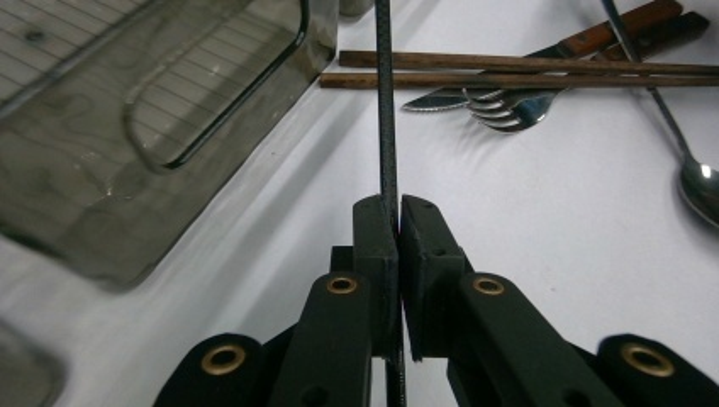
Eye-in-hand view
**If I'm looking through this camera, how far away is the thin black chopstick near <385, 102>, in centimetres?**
11.0 centimeters

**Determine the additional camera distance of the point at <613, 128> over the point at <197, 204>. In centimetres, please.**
5.0 centimeters

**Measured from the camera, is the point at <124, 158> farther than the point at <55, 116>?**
Yes

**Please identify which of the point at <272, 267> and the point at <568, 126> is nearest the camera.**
The point at <272, 267>

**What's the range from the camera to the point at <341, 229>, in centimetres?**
14.5 centimeters

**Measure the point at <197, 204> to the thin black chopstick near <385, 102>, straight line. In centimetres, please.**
7.8 centimeters

